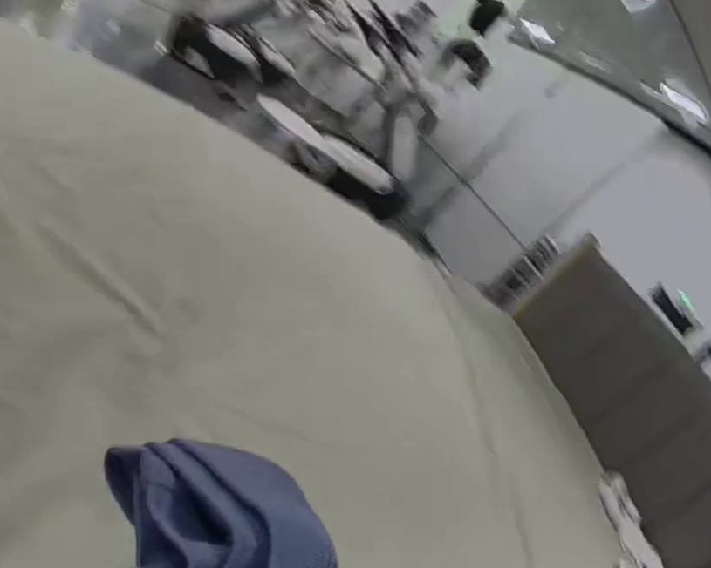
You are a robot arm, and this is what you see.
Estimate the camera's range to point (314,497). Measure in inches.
It's roughly 14 inches from the lens.
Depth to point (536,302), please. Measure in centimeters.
The camera is 151 centimeters from point (536,302).
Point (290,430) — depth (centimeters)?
It's about 41 centimeters away.
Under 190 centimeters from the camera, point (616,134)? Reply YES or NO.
NO.
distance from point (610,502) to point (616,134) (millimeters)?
2674 millimeters
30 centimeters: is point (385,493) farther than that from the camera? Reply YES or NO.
YES.
